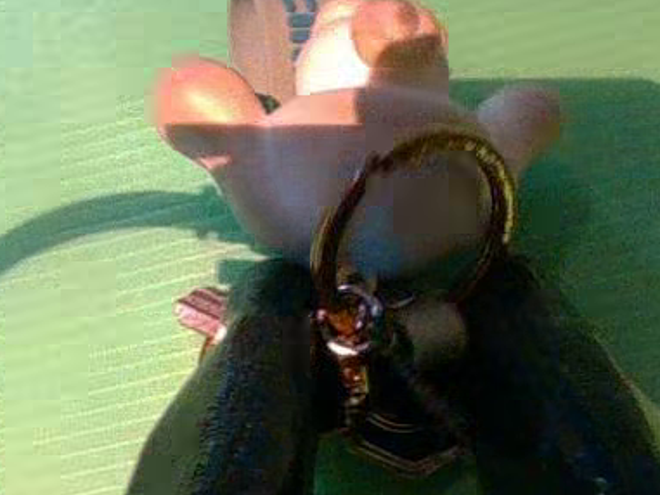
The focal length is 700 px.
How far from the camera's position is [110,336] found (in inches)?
4.00

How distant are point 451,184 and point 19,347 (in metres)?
0.069

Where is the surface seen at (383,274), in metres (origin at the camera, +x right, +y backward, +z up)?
(0.006, -0.082, -0.003)

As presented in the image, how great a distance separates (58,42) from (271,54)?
0.042 metres

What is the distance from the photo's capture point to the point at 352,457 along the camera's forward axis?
3.53 inches

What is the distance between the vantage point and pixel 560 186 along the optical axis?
105mm

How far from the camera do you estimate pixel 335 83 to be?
0.275 feet

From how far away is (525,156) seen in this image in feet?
0.291

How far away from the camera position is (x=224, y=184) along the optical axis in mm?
86

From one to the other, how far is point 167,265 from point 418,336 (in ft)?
0.137

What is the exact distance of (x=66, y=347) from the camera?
10.4cm

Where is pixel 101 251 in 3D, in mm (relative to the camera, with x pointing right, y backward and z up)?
(-35, -106, -1)

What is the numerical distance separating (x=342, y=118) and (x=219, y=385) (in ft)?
0.107

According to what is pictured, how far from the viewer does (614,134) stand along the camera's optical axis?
0.107 meters

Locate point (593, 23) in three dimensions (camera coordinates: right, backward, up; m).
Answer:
(0.043, -0.113, 0.036)

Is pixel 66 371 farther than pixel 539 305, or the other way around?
pixel 66 371

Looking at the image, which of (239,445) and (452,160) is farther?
(452,160)

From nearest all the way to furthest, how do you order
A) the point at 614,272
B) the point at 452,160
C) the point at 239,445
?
the point at 239,445
the point at 452,160
the point at 614,272

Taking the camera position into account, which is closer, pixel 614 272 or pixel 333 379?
pixel 333 379

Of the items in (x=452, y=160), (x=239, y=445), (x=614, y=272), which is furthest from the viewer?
(x=614, y=272)

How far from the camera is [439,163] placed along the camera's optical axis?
8.0 centimetres

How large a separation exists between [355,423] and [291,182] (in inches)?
1.12

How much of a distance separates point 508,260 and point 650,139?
4.1 centimetres
